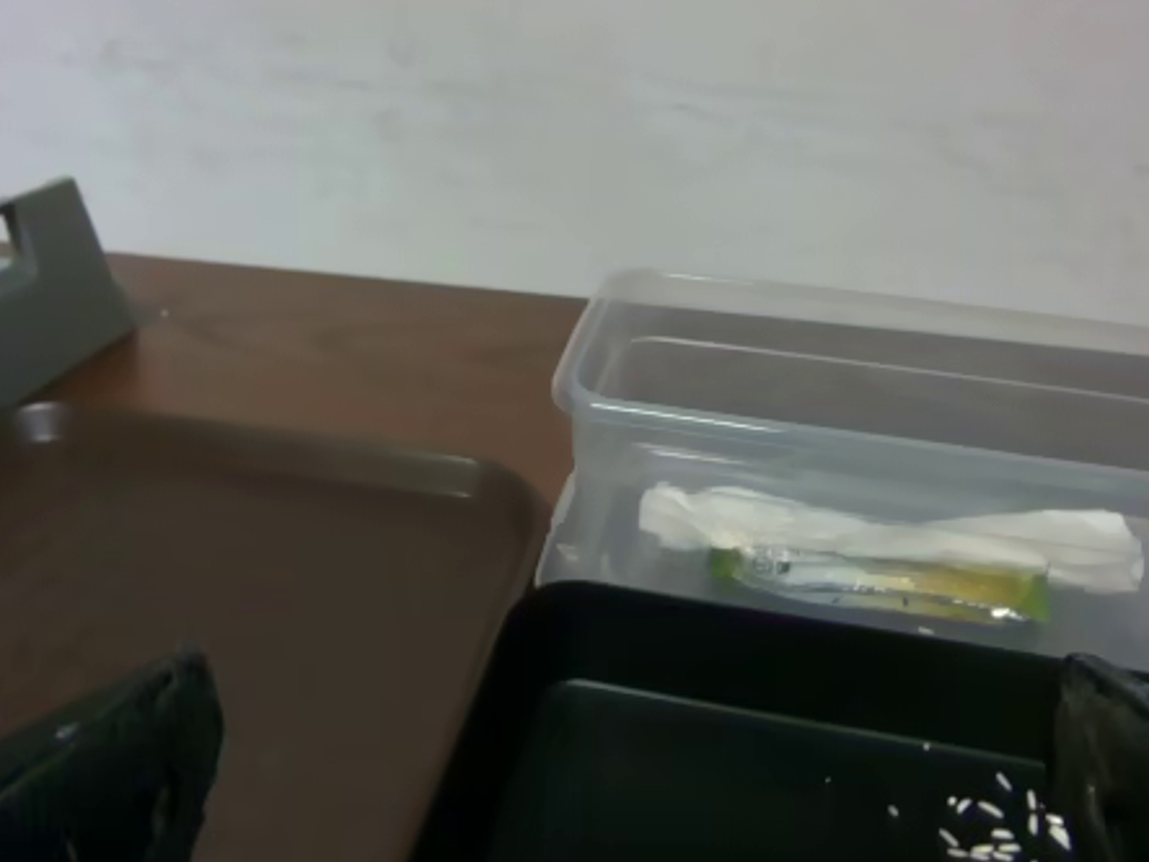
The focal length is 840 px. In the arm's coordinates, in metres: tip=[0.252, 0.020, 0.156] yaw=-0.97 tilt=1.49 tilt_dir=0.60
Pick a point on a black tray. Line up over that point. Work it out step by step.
Black tray: pixel (707, 744)
Going straight down, the gripper lands: below the picture
Offset right in the picture ≈ 0.033 m
Offset up in the picture ≈ 0.134 m
Picture right, in the arm's axes = (cos(yaw), sin(yaw)) = (cos(-0.97), sin(-0.97)) = (0.565, -0.825)
Picture up, in the arm's axes = (-sin(yaw), cos(yaw)) = (0.825, 0.565)
Move = offset right · picture right + offset up · picture up = 0.033 · (0.565, -0.825) + 0.134 · (0.825, 0.565) = (0.129, 0.048) m
New position = tip + move = (0.252, 0.020) + (0.129, 0.048) = (0.381, 0.068) m
Length of the move = √(0.129² + 0.048²) = 0.138 m
Already lined up (within 0.02 m)? 0.138 ≥ 0.02, so no
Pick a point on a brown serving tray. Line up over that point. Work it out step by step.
Brown serving tray: pixel (78, 542)
Going straight down, the gripper lands: below the picture
Offset right in the picture ≈ -0.229 m
Offset up in the picture ≈ 0.216 m
Picture right, in the arm's axes = (cos(yaw), sin(yaw)) = (cos(-0.97), sin(-0.97)) = (0.565, -0.825)
Picture up, in the arm's axes = (-sin(yaw), cos(yaw)) = (0.825, 0.565)
Move = offset right · picture right + offset up · picture up = -0.229 · (0.565, -0.825) + 0.216 · (0.825, 0.565) = (0.049, 0.311) m
New position = tip + move = (0.252, 0.020) + (0.049, 0.311) = (0.301, 0.331) m
Length of the move = √(0.049² + 0.311²) = 0.315 m
Already lined up (within 0.02 m)? 0.315 ≥ 0.02, so no
